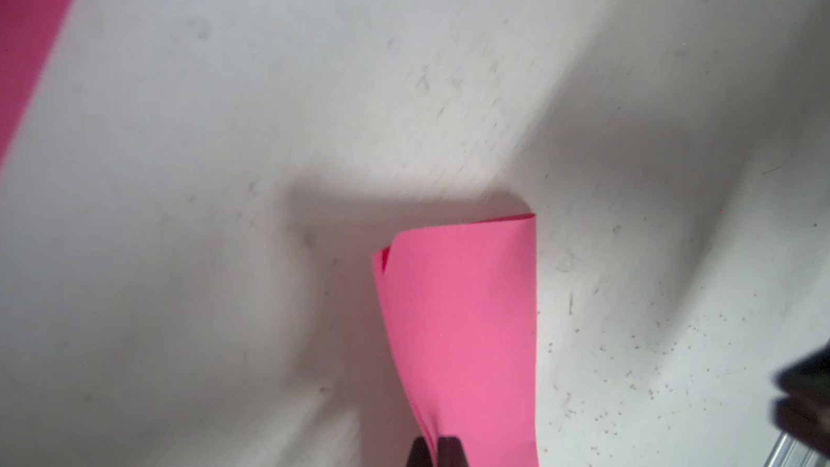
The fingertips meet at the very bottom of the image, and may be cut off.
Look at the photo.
* **wrist-cam TCP alignment to the pink paper located at <25, 13>:** 8 centimetres to the left, then 10 centimetres up
